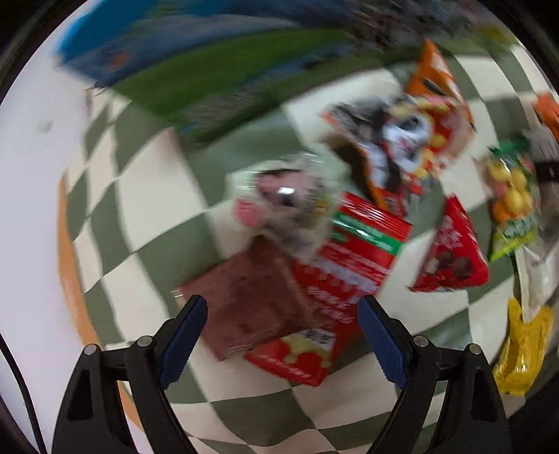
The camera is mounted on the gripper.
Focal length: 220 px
- Farther one, the surface at x=315, y=189 or the surface at x=193, y=203? Reply in plain English.
- The surface at x=193, y=203, by depth.
- I want to know how far the surface at x=193, y=203 is from the surface at x=197, y=213. Reply in plain English.
- Around 0.8cm, point to point.
- Is the surface at x=362, y=145 less than 4.3cm away from where the picture was taken?
- No
- Estimate how far from the lens the surface at x=197, y=213 is. Reply in plain English.
- Somewhere near 13.3cm.
- In this picture, how far from the camera is the surface at x=329, y=132? Reply in plain English.
- The surface at x=329, y=132 sits about 12.0cm away.
